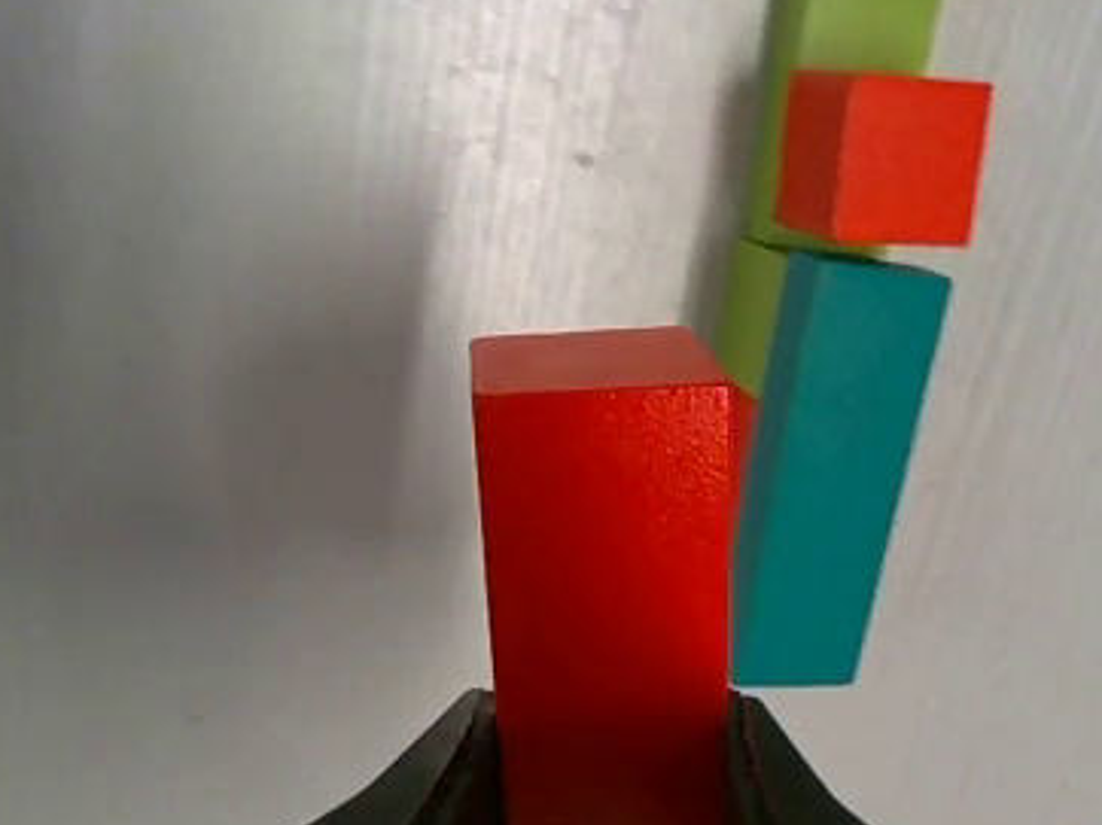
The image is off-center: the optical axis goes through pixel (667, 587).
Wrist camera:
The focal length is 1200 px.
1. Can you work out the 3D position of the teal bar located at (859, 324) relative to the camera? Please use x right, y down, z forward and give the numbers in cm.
(3.1, -4.2, 19.3)
